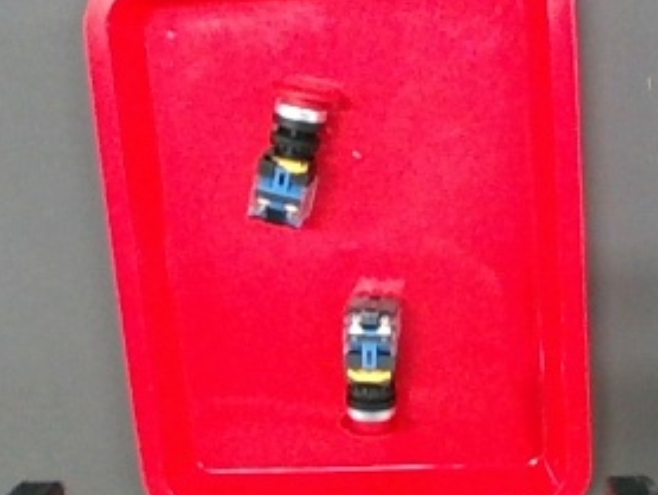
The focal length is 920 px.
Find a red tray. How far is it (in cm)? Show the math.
Position in the image: (441, 39)
Endpoints: (114, 261), (581, 222)
Size in the image = √((581 - 114)² + (261 - 222)²) = 469 px
Physical size ≈ 26.8 cm
Depth = focal length × physical size / size in the image = 920 × 26.8 / 469 = 52.6 cm
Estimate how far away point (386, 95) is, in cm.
52.0
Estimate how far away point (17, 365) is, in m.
0.57
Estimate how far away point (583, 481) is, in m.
0.53
